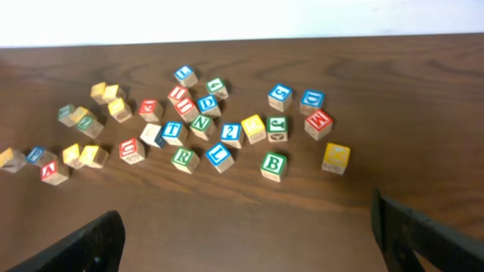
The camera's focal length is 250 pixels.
Where's the cube at pixel (x=219, y=156) relative to the claw, left or right?
(A) right (B) left
Answer: B
Quick one: is the yellow block at pixel (x=252, y=124) leftward of the tool tip?
(A) Yes (B) No
Answer: B
distance from camera to the cube at pixel (x=219, y=156)?
(A) 3.498 m (B) 0.376 m (C) 1.663 m (D) 0.791 m
Answer: B
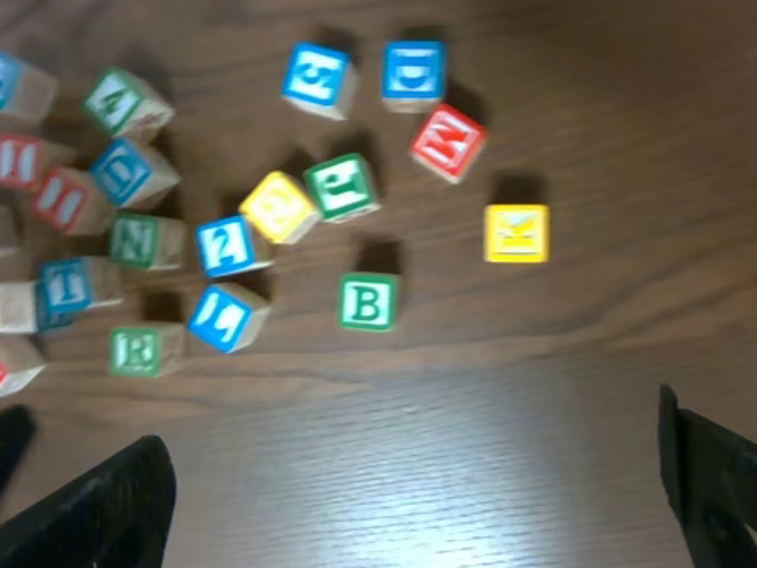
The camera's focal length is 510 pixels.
Where's the block at pixel (x=229, y=314) relative to the claw, left or right?
(A) left (B) right
Answer: A
Quick one: is the yellow cube at pixel (x=518, y=223) leftward of the tool tip?
(A) Yes (B) No
Answer: B
distance from camera to the yellow cube at pixel (x=518, y=223)?
(A) 0.151 m (B) 0.270 m
Answer: B
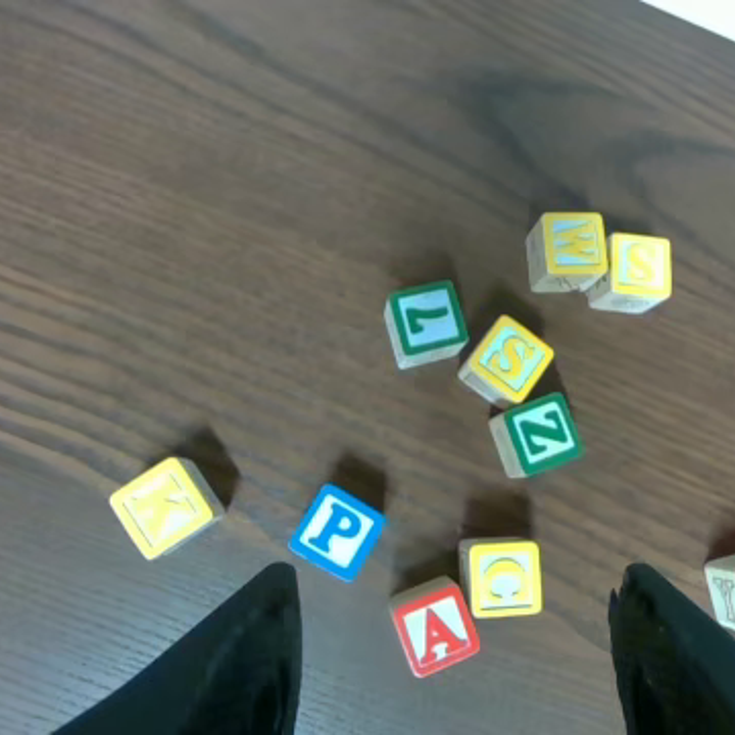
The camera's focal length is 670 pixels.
Where's the yellow cube at pixel (x=513, y=356) relative to the claw, left or right?
(A) left (B) right
Answer: B
Quick one: is the block at pixel (x=168, y=507) leftward of the tool tip?
(A) Yes (B) No
Answer: A
distance from camera to the block at pixel (x=168, y=507)?
(A) 0.423 m (B) 0.262 m
Answer: B
